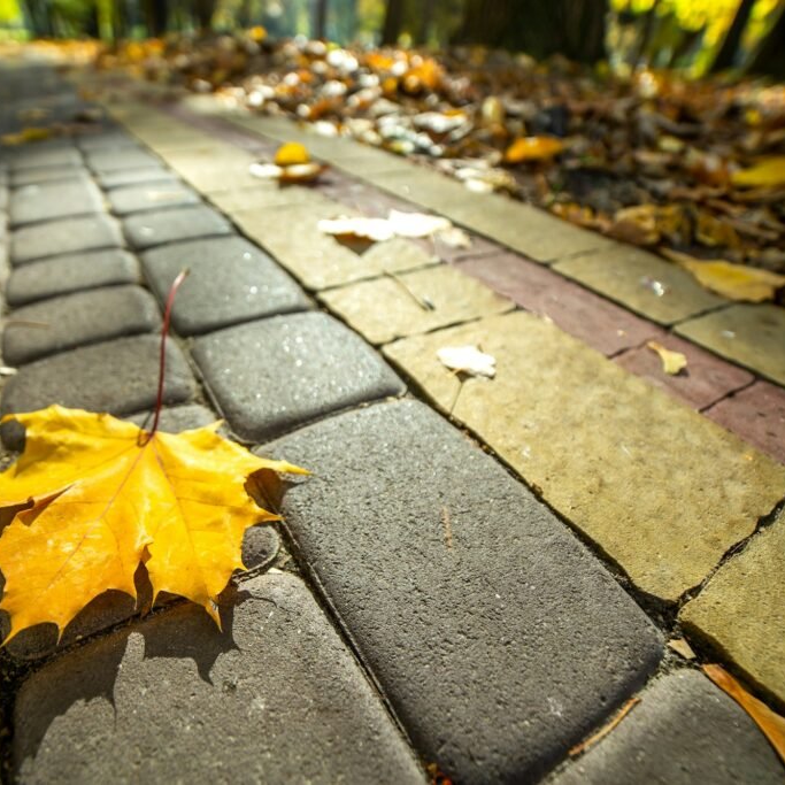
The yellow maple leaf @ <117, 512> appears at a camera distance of 0.203 m.
